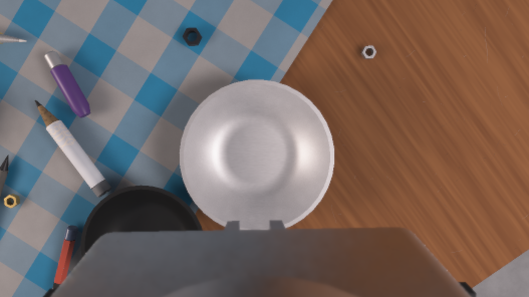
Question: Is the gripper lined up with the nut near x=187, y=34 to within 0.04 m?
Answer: nope

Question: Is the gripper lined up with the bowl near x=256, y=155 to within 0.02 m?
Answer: yep

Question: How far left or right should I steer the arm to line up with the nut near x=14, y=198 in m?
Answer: left by 0.193

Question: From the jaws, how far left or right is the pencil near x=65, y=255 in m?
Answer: left by 0.150

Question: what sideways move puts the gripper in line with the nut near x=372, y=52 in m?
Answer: right by 0.094

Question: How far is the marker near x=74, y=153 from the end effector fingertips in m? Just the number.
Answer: 0.193

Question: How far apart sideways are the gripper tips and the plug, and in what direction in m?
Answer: left by 0.143

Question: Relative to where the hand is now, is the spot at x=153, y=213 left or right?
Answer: left

